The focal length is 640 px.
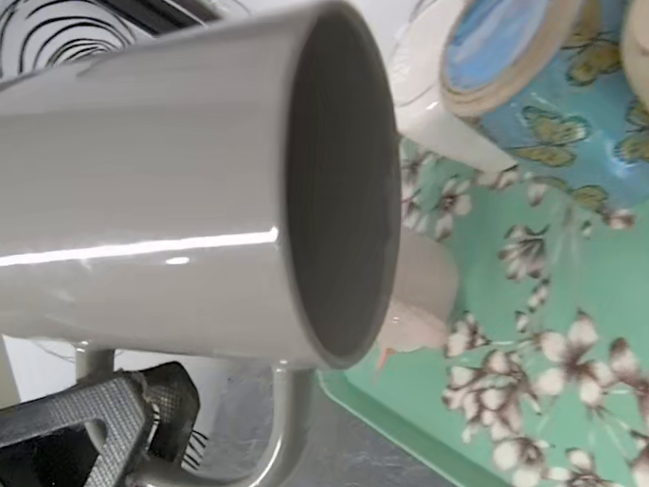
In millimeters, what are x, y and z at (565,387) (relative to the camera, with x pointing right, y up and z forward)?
(128, -75, 363)

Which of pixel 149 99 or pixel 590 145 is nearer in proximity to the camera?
pixel 149 99

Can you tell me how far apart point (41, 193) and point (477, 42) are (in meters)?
0.26

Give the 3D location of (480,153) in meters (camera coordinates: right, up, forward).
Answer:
(0.102, 0.055, 0.463)

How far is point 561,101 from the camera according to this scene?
0.32m

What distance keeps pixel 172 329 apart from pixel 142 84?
0.172 ft

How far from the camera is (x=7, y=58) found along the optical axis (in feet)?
2.13

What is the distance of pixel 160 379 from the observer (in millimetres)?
174

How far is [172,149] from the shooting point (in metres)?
0.13

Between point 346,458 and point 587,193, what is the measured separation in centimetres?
24.7

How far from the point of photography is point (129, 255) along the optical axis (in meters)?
0.14

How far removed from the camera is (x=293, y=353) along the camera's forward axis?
0.14 metres

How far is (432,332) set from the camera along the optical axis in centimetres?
43.9

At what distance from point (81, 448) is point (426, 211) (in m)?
0.38

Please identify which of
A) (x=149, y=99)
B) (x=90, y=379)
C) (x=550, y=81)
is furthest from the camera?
(x=550, y=81)

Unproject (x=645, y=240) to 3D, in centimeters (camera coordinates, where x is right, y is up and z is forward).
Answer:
(16.4, -0.1, 36.2)

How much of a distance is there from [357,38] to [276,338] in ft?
0.25

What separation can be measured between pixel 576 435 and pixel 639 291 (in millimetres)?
77

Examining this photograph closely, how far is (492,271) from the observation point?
0.44 m

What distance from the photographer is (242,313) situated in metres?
0.14

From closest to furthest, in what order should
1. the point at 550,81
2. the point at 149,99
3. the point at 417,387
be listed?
the point at 149,99
the point at 550,81
the point at 417,387

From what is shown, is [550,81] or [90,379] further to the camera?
[550,81]

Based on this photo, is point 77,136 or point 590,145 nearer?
point 77,136
